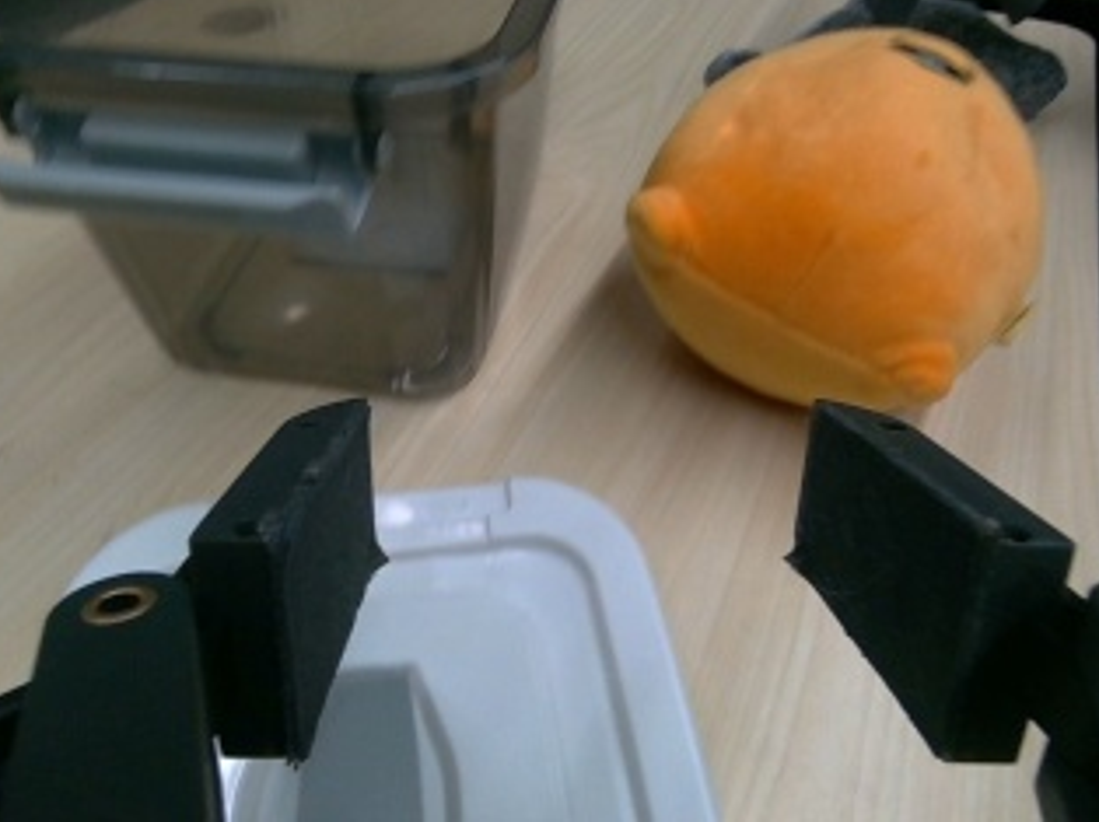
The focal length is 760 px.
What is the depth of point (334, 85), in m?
0.17
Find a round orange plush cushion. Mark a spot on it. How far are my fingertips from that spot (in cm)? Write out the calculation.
Where the fingertips would meet: pixel (586, 452), depth ≈ 11.4 cm
Round orange plush cushion: pixel (838, 201), depth ≈ 21.3 cm
Ahead = object depth − fingertip depth = 21.3 − 11.4 = 9.9 cm
Right of the fingertips ≈ 8.0 cm
Down from the fingertips ≈ -6.4 cm
Straight-line distance = √(ahead² + right² + down²) = √(9.9² + 8.0² + (-6.4)²) = 14.2 cm
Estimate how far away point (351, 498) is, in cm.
9.1
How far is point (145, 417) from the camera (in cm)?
27.1
